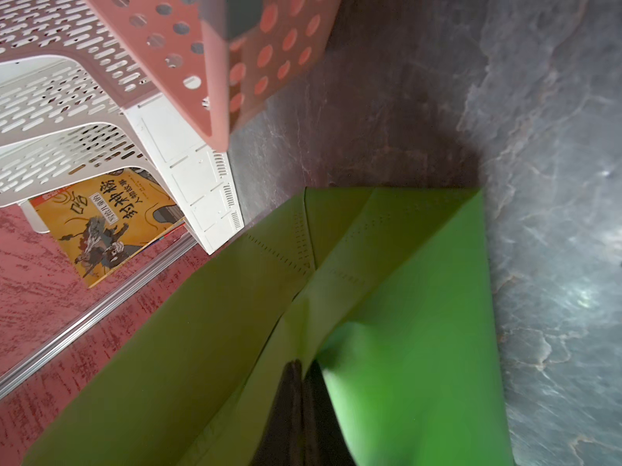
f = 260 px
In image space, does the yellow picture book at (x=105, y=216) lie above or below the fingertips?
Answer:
The yellow picture book at (x=105, y=216) appears above the fingertips in the image.
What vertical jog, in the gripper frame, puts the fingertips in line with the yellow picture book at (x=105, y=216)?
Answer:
You'd move 66 millimetres down.
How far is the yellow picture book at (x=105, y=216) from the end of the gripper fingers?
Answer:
Looks like 405 millimetres.
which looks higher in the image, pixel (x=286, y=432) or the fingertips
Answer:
The fingertips are higher in the image.
